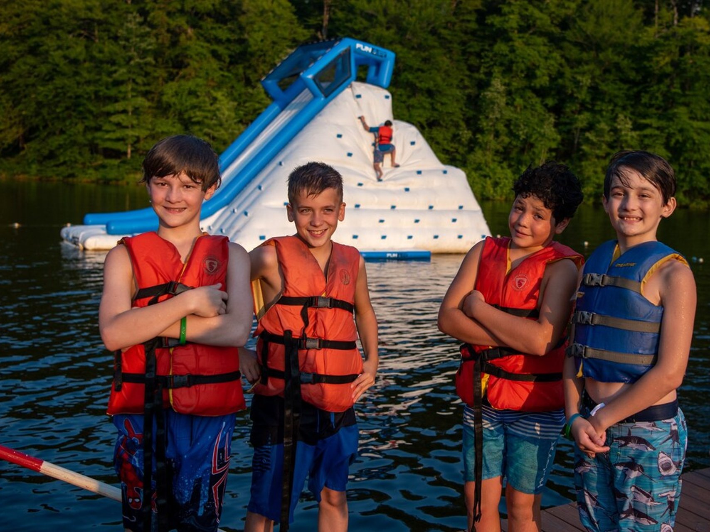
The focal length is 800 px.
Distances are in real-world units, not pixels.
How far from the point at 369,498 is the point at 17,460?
2716 millimetres

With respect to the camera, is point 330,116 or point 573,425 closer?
point 573,425

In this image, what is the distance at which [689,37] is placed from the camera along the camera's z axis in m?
38.2

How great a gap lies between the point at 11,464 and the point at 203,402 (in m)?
3.70

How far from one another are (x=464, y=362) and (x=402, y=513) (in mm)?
2172

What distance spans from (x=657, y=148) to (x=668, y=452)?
128ft

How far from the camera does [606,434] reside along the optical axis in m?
2.97

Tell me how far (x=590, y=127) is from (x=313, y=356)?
4148cm

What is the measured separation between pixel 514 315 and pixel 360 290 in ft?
2.38

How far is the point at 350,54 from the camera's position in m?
18.4

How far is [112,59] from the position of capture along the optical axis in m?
44.6

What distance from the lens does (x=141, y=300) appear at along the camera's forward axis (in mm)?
3007

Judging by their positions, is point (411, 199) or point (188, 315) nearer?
point (188, 315)

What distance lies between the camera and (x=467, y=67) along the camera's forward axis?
46233mm

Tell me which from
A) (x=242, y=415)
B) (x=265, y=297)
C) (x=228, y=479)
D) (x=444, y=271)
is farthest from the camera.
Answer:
(x=444, y=271)

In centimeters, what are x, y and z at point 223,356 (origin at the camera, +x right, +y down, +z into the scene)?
(-51, 35, 308)

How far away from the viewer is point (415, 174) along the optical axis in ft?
55.1

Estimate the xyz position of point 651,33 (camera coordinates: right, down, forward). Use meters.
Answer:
(14.77, -11.57, 40.08)

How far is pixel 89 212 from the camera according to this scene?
990 inches

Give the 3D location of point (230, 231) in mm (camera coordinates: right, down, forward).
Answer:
(-2278, -633, 14686)

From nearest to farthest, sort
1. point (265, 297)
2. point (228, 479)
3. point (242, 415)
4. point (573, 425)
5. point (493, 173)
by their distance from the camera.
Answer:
point (573, 425) < point (265, 297) < point (228, 479) < point (242, 415) < point (493, 173)

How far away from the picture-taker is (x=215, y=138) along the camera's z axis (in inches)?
1714

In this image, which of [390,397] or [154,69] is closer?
[390,397]
